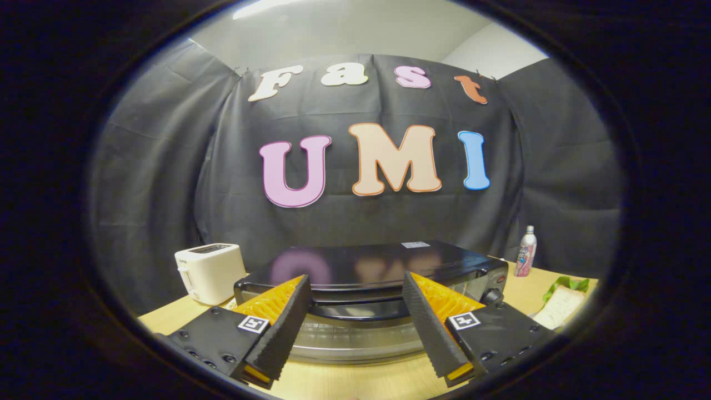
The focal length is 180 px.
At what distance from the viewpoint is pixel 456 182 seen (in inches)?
27.33

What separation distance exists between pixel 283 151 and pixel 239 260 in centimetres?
49.5

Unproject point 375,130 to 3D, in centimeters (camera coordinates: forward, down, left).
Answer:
(66.8, -35.5, -6.6)

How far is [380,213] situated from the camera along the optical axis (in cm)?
67.5

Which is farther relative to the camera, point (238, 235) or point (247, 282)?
point (238, 235)

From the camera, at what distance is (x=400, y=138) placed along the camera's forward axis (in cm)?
67.7

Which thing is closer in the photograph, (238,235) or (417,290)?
(417,290)

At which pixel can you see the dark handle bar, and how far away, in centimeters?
[355, 311], 14.5 centimeters

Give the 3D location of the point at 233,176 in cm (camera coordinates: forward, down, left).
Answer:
(64.2, -15.1, 54.5)

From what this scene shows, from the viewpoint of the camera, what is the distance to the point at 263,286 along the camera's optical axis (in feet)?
0.507

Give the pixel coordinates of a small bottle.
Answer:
(525, 253)

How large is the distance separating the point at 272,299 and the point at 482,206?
872 millimetres

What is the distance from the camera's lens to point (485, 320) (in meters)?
0.054

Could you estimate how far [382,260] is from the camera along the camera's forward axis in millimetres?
260

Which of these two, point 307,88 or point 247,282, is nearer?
point 247,282

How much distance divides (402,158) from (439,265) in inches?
22.05

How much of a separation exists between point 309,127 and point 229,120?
0.467 meters

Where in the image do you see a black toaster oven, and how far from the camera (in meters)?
[383,260], 0.256 meters

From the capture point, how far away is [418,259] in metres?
0.249

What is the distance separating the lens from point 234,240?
64.2cm

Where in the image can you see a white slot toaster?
(208,272)
